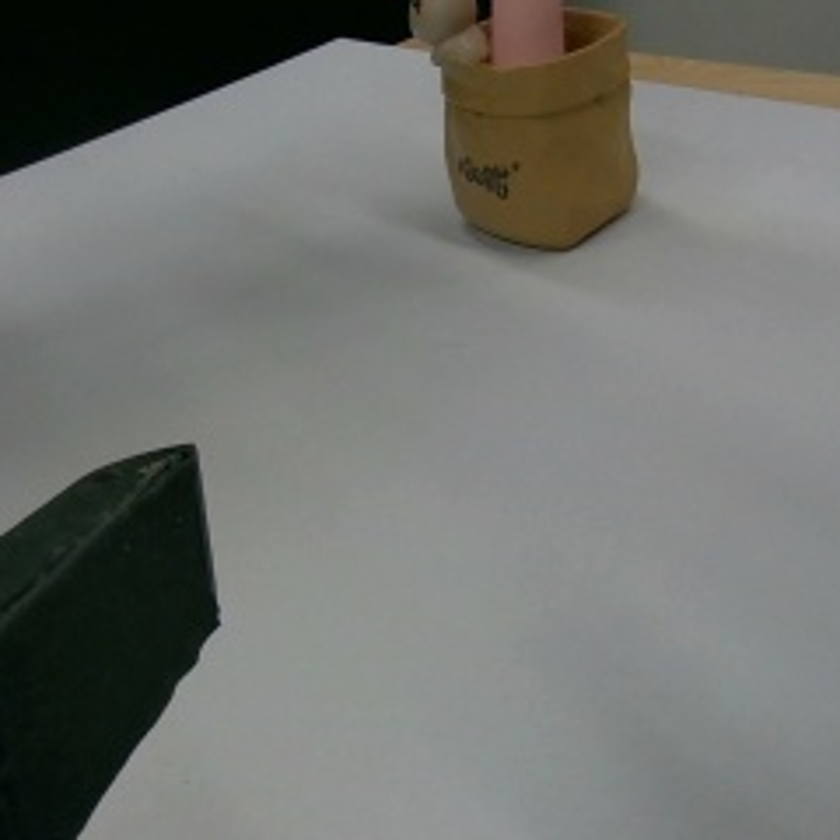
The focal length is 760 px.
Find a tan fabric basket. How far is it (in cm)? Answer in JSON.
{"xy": [540, 145], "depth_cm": 29.3}
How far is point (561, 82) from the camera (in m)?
0.28
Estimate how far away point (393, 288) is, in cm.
32.3
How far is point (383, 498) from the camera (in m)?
0.23
